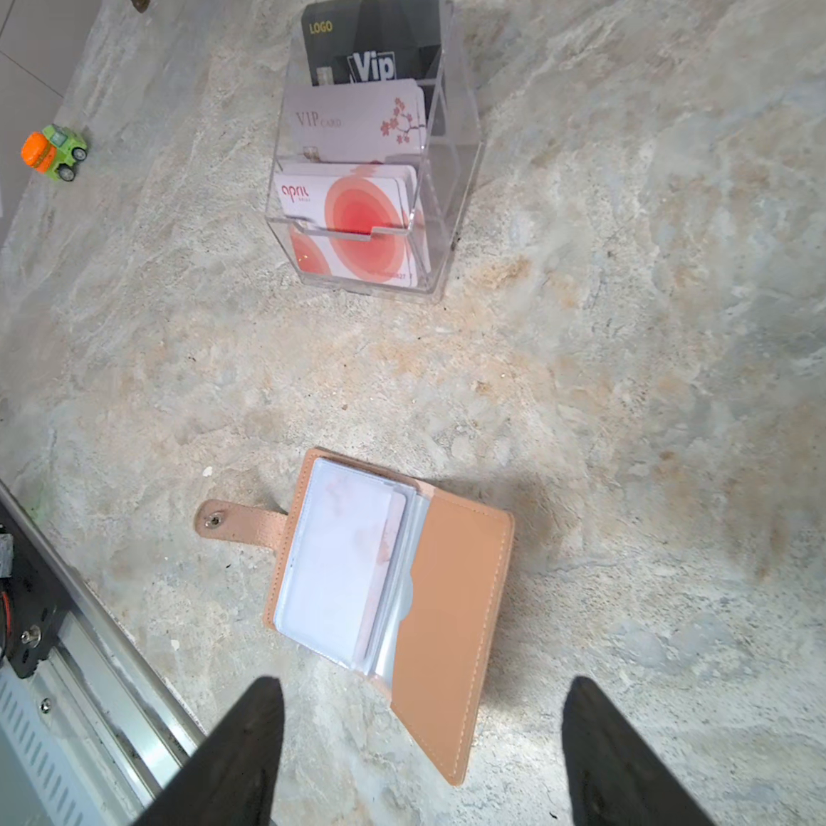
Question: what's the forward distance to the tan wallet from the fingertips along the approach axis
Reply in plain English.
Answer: Still 10.8 centimetres.

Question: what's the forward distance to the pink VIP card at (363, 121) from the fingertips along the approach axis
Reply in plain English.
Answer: Still 22.9 centimetres.

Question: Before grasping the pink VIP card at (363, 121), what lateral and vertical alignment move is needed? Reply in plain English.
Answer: Needs 3.0 centimetres left and 10.9 centimetres up to point at the pink VIP card at (363, 121).

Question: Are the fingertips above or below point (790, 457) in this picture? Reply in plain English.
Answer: The fingertips appear below point (790, 457) in the picture.

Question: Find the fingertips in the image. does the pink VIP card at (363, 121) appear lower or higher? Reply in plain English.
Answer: The pink VIP card at (363, 121) is higher in the image.

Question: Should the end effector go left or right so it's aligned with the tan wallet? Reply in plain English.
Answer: Should be right.

